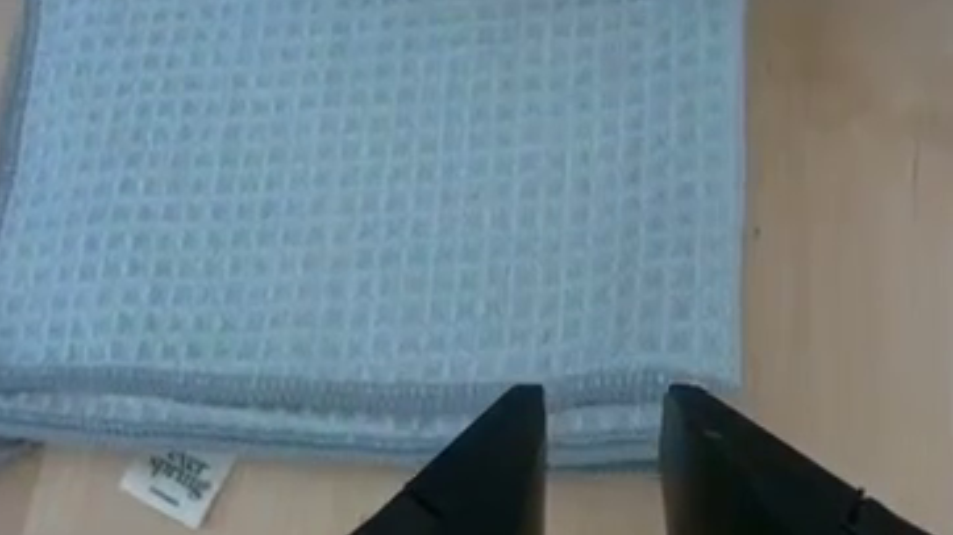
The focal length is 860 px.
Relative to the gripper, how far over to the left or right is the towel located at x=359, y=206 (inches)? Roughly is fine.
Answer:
Left 2 in.
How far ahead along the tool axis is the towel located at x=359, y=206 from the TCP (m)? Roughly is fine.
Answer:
Around 0.12 m.
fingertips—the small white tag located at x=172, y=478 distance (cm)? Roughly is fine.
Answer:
Around 14 cm.
